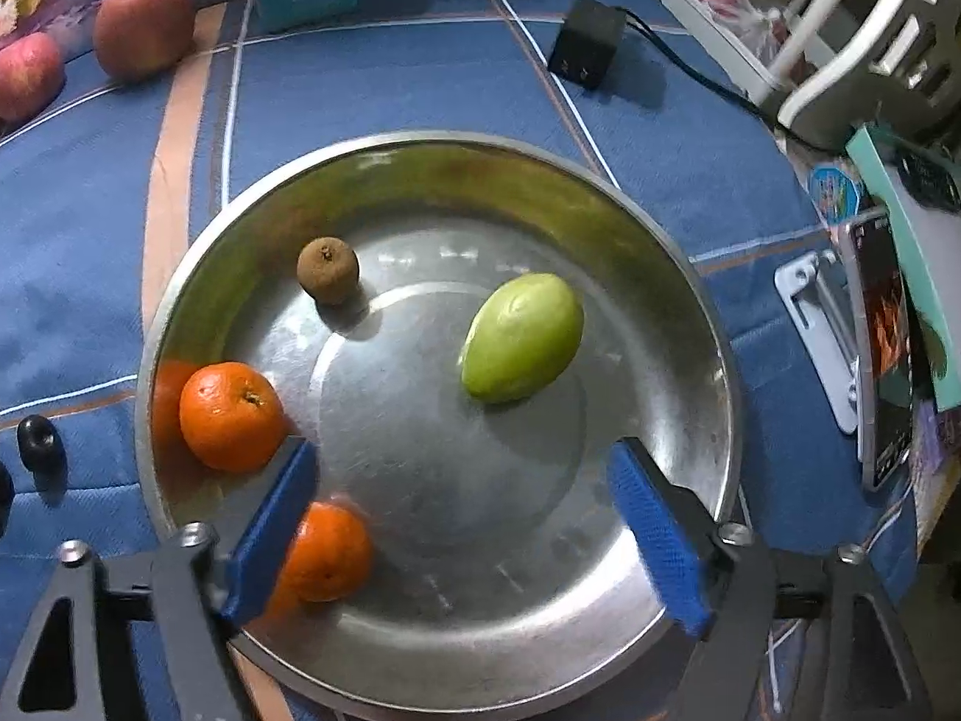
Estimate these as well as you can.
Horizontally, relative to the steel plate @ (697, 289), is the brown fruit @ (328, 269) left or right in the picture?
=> left
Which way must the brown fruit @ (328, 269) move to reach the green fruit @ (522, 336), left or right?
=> right
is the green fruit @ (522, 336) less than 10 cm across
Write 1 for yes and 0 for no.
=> 1
